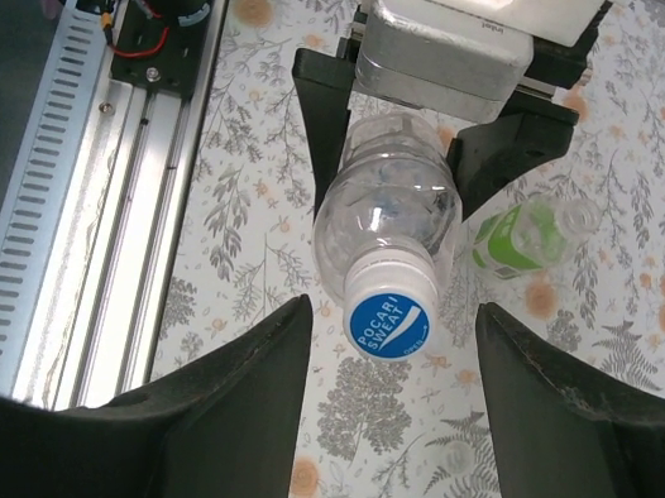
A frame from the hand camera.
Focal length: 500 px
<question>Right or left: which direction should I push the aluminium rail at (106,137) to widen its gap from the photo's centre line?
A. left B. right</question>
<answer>A</answer>
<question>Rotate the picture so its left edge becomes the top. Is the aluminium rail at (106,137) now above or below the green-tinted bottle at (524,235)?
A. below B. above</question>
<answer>B</answer>
